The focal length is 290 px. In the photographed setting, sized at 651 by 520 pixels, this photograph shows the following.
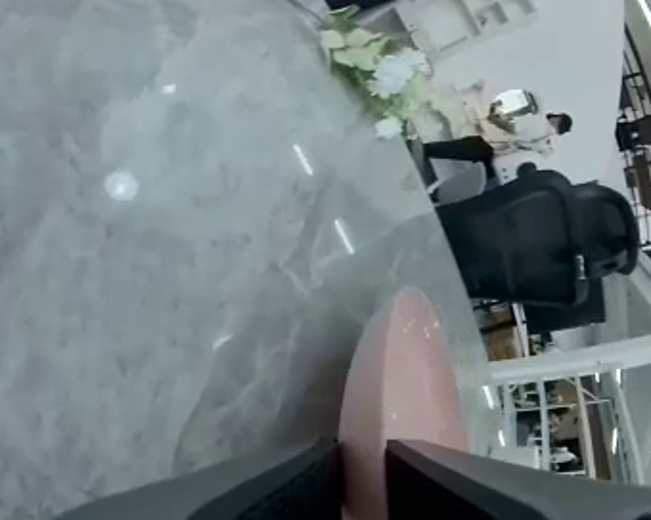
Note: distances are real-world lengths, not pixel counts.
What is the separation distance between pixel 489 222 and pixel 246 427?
2.458 feet

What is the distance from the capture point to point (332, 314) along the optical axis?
0.734ft

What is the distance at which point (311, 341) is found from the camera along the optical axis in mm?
197

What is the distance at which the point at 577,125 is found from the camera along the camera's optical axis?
240.1 cm

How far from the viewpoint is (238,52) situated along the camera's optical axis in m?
0.234

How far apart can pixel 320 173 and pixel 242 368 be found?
0.192 meters

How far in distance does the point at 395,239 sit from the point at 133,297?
0.298 metres

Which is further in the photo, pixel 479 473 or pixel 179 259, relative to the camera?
pixel 179 259

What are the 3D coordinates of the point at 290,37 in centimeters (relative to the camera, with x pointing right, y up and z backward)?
(-4.8, 26.9, -31.1)

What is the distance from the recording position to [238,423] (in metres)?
0.137

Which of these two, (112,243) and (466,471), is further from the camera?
(112,243)

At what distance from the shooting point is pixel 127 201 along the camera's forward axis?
0.435 ft

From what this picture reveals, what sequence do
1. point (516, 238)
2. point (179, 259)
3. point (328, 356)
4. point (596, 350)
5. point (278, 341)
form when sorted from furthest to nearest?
point (596, 350) → point (516, 238) → point (328, 356) → point (278, 341) → point (179, 259)

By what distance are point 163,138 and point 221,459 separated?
17.9cm

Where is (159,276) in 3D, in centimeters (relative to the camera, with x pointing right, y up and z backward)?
(-8.1, -0.6, -13.5)

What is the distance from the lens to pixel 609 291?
367.9 centimetres

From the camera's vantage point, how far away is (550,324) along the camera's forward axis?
133.9 cm

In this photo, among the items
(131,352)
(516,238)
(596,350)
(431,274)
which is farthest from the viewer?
(596,350)

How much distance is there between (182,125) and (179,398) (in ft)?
0.520

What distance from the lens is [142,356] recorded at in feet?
0.379

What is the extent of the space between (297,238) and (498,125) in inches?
141.83

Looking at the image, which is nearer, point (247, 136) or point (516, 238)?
point (247, 136)

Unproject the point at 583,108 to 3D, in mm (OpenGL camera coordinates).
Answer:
(2722, 1796, -2292)
